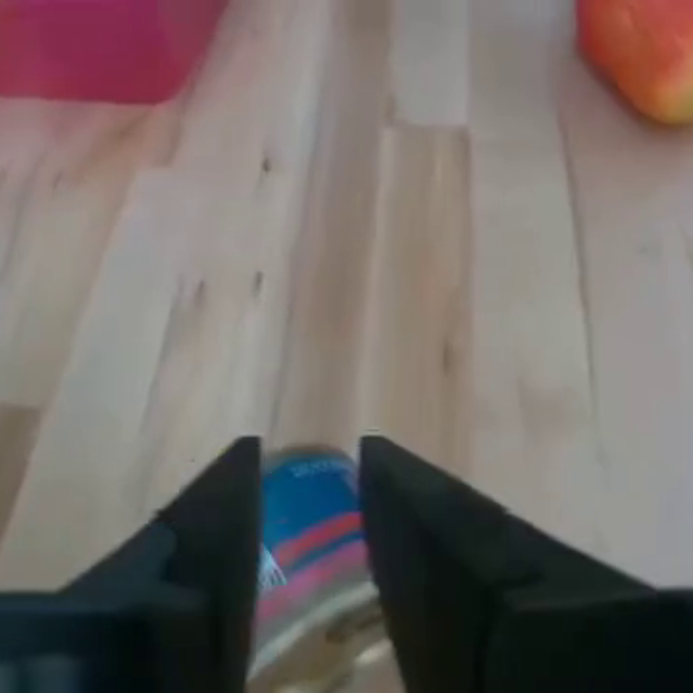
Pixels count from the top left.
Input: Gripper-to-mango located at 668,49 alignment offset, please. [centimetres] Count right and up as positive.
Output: [16.5, 8.8]
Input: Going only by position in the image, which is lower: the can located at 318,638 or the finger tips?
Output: The can located at 318,638.
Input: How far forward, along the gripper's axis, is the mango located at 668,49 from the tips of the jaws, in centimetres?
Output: 19.8
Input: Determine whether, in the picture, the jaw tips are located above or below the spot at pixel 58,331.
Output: Below.
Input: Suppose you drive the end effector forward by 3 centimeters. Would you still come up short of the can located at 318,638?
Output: No.
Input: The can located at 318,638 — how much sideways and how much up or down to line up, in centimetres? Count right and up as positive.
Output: [0.3, -5.5]
